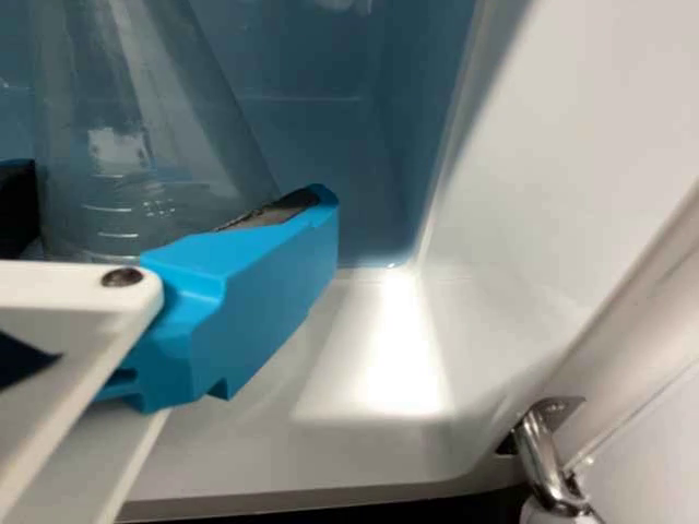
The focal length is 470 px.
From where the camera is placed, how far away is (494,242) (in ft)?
0.395

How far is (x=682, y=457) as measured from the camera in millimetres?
85

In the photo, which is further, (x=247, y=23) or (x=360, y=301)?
(x=247, y=23)

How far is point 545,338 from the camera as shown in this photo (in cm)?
9.8

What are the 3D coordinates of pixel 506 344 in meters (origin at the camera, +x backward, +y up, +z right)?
(-0.116, -0.020, 0.039)

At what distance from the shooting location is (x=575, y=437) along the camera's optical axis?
110 mm

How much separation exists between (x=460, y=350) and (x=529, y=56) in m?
0.082

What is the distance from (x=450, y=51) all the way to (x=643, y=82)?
3.20 inches

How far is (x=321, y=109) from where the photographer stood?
25.5 cm

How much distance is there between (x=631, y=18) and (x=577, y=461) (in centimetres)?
9.1

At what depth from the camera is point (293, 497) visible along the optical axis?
0.142 m

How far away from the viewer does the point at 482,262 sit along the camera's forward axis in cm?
12.8

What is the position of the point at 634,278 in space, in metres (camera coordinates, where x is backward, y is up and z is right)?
(-0.077, -0.003, 0.046)

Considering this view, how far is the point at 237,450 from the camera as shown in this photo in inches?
5.61

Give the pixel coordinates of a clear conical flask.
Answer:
(109, 142)

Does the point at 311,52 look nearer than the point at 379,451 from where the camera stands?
No

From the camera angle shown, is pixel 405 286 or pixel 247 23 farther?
pixel 247 23

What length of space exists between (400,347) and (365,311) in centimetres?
1.9
